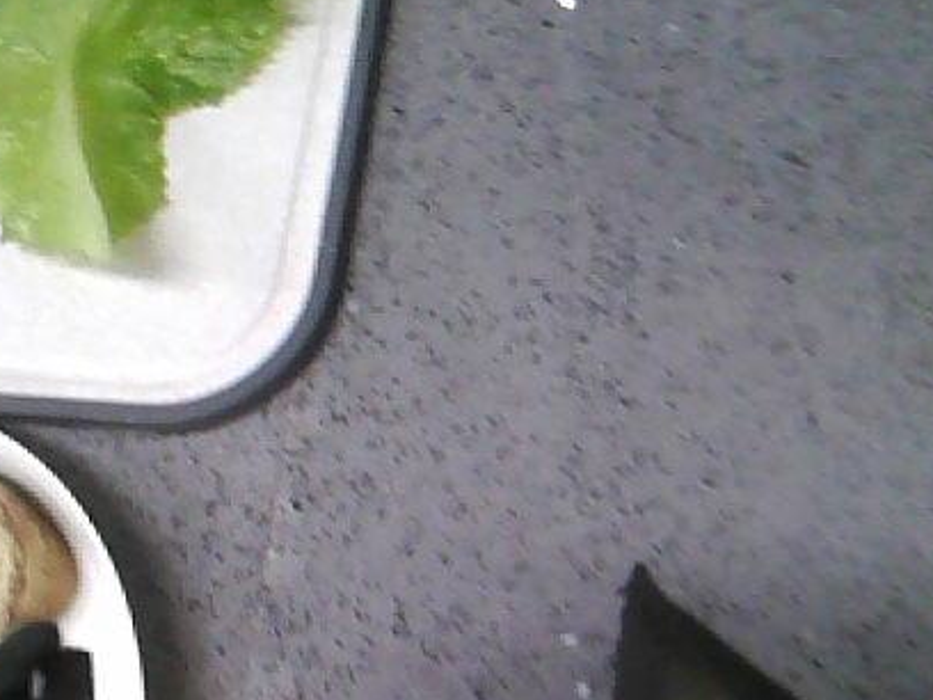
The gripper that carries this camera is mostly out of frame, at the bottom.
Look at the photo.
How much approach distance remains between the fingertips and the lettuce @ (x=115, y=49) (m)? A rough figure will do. 0.25 meters.
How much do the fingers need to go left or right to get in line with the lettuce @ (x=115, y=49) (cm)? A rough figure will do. Something like 7 centimeters left.
